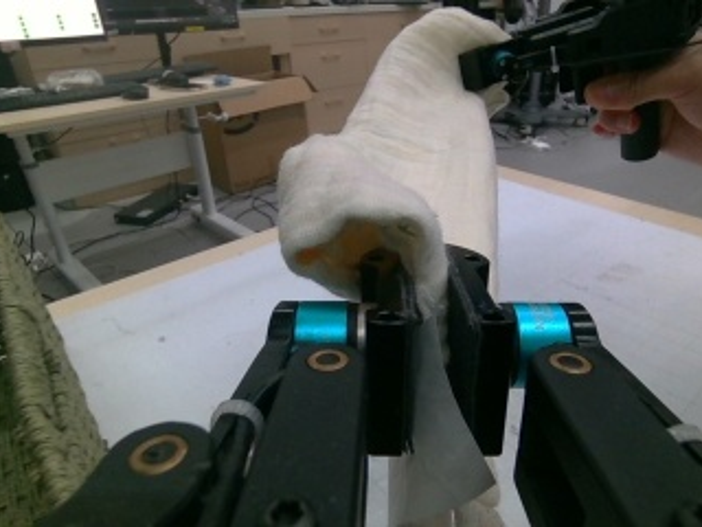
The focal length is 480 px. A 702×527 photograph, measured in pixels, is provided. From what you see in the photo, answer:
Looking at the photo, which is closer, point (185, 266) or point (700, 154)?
point (700, 154)

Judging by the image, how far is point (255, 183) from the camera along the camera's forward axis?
2563 mm

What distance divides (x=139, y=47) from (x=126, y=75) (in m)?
0.625

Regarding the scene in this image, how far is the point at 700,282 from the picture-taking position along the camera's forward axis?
42.9 centimetres

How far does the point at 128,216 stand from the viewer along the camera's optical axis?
7.289 ft

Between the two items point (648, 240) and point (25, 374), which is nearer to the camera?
point (25, 374)

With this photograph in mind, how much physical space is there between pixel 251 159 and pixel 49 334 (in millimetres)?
2318

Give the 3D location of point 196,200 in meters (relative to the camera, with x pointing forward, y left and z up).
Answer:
(2.341, 0.745, 0.303)

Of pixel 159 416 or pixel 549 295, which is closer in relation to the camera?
pixel 159 416

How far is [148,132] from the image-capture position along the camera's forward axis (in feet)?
7.297

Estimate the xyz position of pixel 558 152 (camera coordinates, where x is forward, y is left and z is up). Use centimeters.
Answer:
(286.9, -127.9, 68.3)

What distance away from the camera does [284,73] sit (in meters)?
2.777

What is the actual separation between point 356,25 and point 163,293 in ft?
9.607

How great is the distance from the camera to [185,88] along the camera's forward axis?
1584 mm

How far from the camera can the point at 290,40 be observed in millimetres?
2741

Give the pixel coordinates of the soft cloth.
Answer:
(424, 141)

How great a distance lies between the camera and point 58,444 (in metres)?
0.178

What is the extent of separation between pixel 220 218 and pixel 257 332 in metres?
1.761
